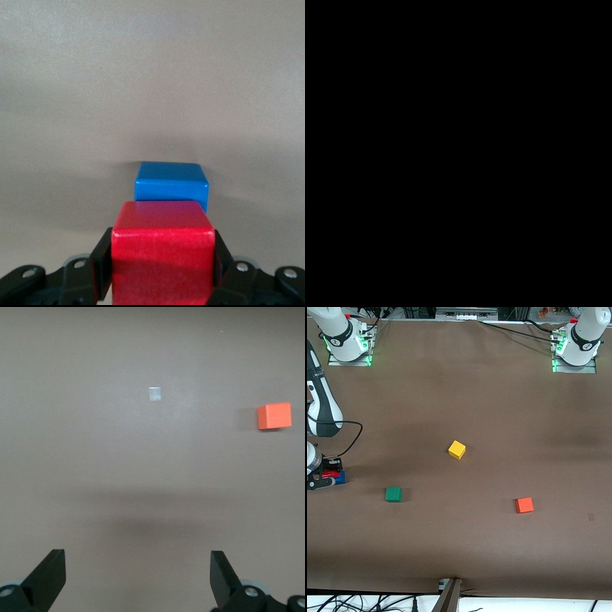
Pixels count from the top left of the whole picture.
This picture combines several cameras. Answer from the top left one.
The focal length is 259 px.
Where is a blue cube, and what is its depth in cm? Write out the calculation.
Position in the image: (170, 182)
Endpoints: (136, 177), (209, 189)
Apparent span = √((209 − 136)² + (189 − 177)²) = 74 px
Real span ≈ 5.0 cm
Distance = focal length × real span ÷ apparent span = 259 × 5.0 ÷ 74 = 17.5 cm
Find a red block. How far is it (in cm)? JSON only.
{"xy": [162, 261], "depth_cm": 12.8}
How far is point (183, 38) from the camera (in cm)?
19.7
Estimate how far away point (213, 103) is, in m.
0.209
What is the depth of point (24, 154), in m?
0.207
